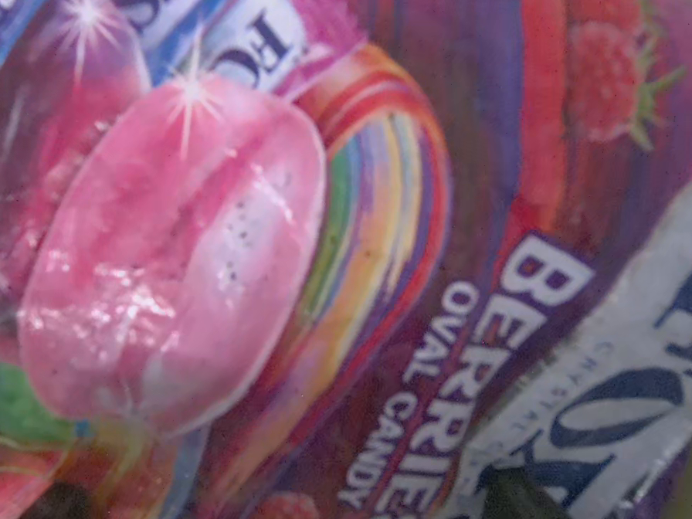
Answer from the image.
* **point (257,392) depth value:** 3.2 inches.
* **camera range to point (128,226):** 2.8 inches.
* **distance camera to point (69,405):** 3.0 inches.
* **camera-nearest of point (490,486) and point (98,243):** Point (98,243).
